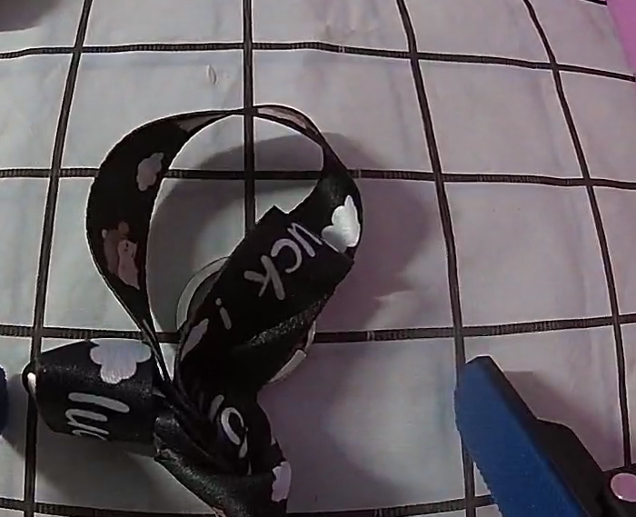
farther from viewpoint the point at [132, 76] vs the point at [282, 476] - the point at [132, 76]
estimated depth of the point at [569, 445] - 8.3 cm
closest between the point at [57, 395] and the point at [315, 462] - the point at [57, 395]
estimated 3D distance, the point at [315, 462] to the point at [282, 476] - 1.9 cm
